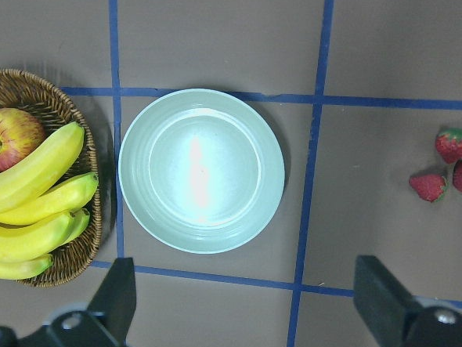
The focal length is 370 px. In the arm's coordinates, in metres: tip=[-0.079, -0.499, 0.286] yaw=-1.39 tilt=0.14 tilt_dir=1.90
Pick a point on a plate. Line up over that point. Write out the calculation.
Plate: at (201, 167)
Where the gripper would land: (265, 156)
Gap right in the image ≈ -0.076 m
Gap up in the image ≈ -0.016 m
Image right, in the arm's axes = (cos(yaw), sin(yaw)) = (cos(-1.39), sin(-1.39)) = (0.180, -0.984)
Image up, in the arm's axes = (-sin(yaw), cos(yaw)) = (0.984, 0.180)
Move = gap right * image right + gap up * image up = -0.076 * (0.180, -0.984) + (-0.016) * (0.984, 0.180) = (-0.029, 0.072) m
Goal = tip + move = (-0.079, -0.499) + (-0.029, 0.072) = (-0.108, -0.427) m
Length of the move = sqrt((-0.029)^2 + 0.072^2) = 0.078 m
Lined up to begin with (within 0.02 m)? 0.078 >= 0.02, so no
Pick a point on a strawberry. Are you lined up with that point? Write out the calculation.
Strawberry: at (431, 186)
Where the gripper would land: (265, 156)
Gap right in the image ≈ 0.178 m
Gap up in the image ≈ -0.029 m
Image right, in the arm's axes = (cos(yaw), sin(yaw)) = (cos(-1.39), sin(-1.39)) = (0.180, -0.984)
Image up, in the arm's axes = (-sin(yaw), cos(yaw)) = (0.984, 0.180)
Move = gap right * image right + gap up * image up = 0.178 * (0.180, -0.984) + (-0.029) * (0.984, 0.180) = (0.004, -0.180) m
Goal = tip + move = (-0.079, -0.499) + (0.004, -0.180) = (-0.075, -0.679) m
Length of the move = sqrt(0.004^2 + (-0.180)^2) = 0.180 m
Lined up (within 0.02 m)? 0.180 >= 0.02, so no
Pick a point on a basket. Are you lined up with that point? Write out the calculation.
Basket: at (6, 87)
Where the gripper would land: (265, 156)
Gap right in the image ≈ -0.309 m
Gap up in the image ≈ 0.083 m
Image right, in the arm's axes = (cos(yaw), sin(yaw)) = (cos(-1.39), sin(-1.39)) = (0.180, -0.984)
Image up, in the arm's axes = (-sin(yaw), cos(yaw)) = (0.984, 0.180)
Move = gap right * image right + gap up * image up = -0.309 * (0.180, -0.984) + 0.083 * (0.984, 0.180) = (0.026, 0.319) m
Goal = tip + move = (-0.079, -0.499) + (0.026, 0.319) = (-0.053, -0.180) m
Length of the move = sqrt(0.026^2 + 0.319^2) = 0.320 m
Lined up (within 0.02 m)? 0.320 >= 0.02, so no
